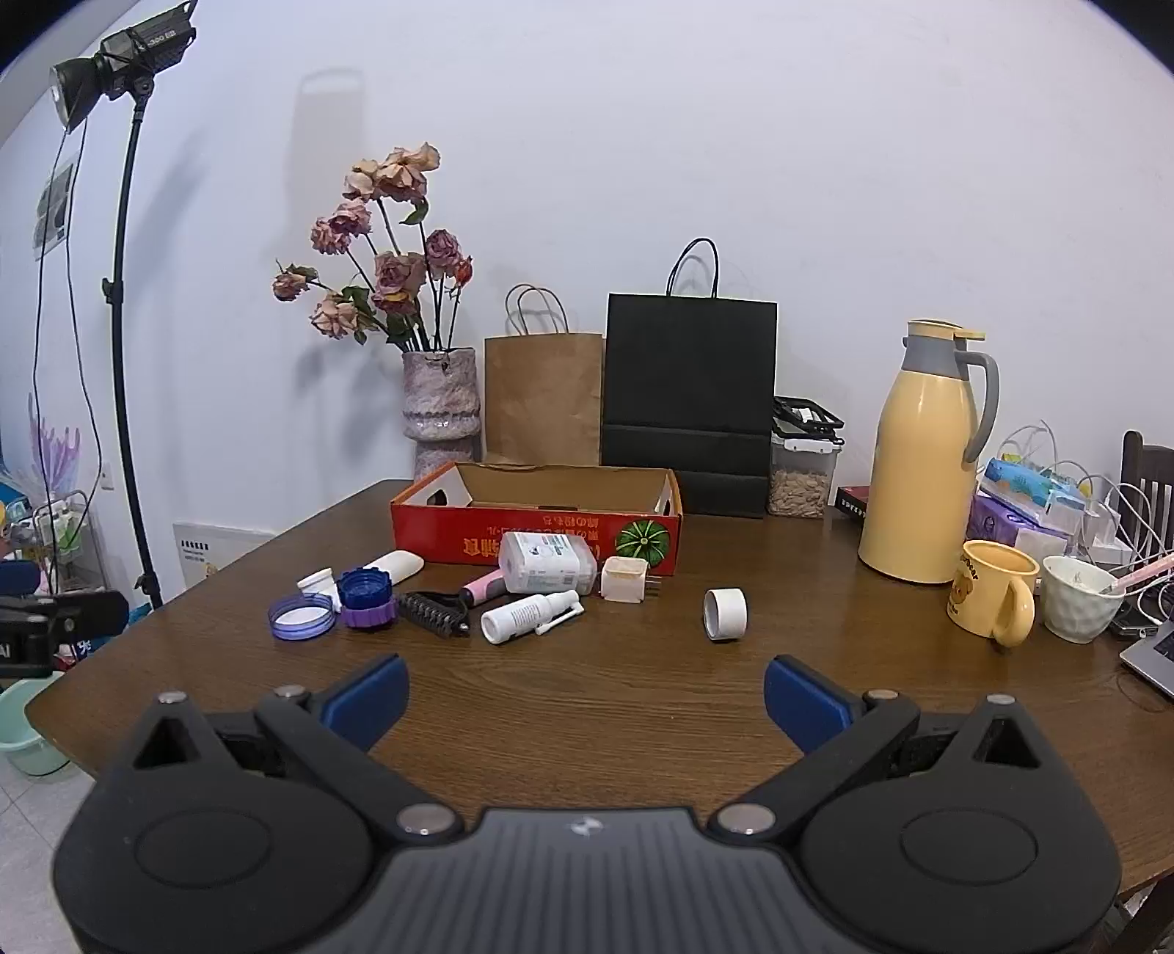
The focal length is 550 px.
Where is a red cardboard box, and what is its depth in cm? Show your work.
Location: (454, 514)
Edges: (391, 514), (680, 522)
Size in the image = sqrt((680 - 391)^2 + (522 - 514)^2) = 289 px
True size: about 32.9 cm
Depth = focal length * true size / size in the image = 550 * 32.9 / 289 = 62.6 cm
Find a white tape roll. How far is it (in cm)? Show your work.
Location: (723, 610)
Edges: (725, 588), (725, 640)
Size in the image = 640 - 588 = 52 px
True size: about 4.5 cm
Depth = focal length * true size / size in the image = 550 * 4.5 / 52 = 47.6 cm
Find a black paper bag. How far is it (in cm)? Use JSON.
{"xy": [687, 365], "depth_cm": 77.2}
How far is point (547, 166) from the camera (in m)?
0.798
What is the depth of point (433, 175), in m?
0.831
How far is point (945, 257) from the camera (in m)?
0.721
